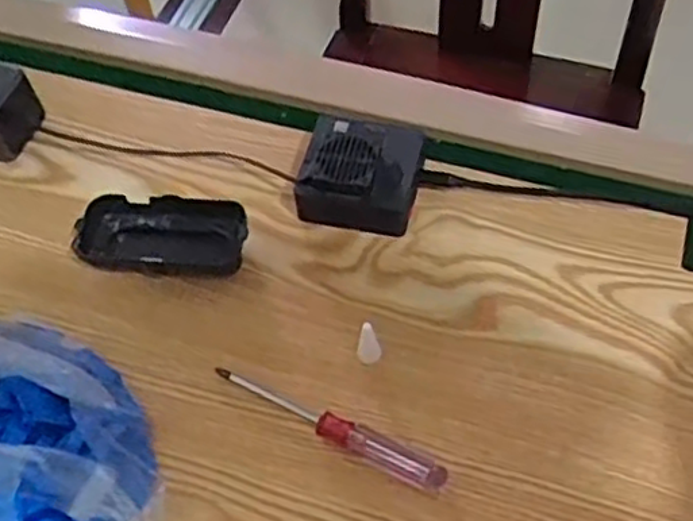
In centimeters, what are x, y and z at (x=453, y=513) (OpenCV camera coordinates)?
(5.9, 13.9, 46.2)

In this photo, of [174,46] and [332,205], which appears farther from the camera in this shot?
[174,46]

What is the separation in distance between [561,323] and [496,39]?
2.271 feet

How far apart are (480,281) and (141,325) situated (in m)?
0.220

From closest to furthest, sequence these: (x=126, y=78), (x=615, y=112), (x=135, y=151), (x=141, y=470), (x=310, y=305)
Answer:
(x=141, y=470) < (x=310, y=305) < (x=135, y=151) < (x=126, y=78) < (x=615, y=112)

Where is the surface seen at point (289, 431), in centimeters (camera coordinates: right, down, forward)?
(-3.3, 10.0, 49.4)

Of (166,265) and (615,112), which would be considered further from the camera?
(615,112)

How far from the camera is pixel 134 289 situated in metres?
0.558

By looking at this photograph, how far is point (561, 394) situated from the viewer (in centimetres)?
49.9

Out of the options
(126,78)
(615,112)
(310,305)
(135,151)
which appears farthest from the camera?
(615,112)

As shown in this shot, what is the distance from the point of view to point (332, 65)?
2.201 ft

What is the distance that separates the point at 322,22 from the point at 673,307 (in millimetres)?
1336

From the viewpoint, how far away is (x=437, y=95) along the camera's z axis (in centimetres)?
65.1

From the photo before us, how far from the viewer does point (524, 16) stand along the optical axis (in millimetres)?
1092

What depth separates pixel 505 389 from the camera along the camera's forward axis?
504mm

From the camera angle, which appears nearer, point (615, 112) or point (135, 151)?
point (135, 151)

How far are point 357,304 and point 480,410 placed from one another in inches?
4.13

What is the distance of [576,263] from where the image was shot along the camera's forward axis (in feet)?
1.799

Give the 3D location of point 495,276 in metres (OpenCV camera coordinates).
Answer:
(0.097, 0.010, 0.547)

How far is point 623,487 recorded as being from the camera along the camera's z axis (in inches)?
18.32

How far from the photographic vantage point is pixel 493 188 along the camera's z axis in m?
0.579

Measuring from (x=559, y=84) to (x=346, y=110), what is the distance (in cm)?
58.9

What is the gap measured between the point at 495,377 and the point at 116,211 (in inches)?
10.90
